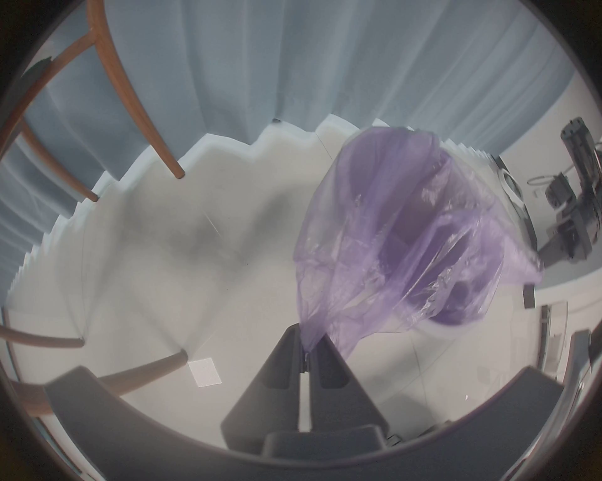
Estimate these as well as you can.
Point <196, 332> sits twenty-five centimetres from the camera.
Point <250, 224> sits thirty-four centimetres from the camera.
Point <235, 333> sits twenty-seven centimetres from the camera.
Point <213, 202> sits thirty-four centimetres from the camera.
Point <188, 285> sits twenty-eight centimetres from the camera.
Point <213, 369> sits twenty-four centimetres from the camera.
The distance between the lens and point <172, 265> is twenty-eight centimetres.
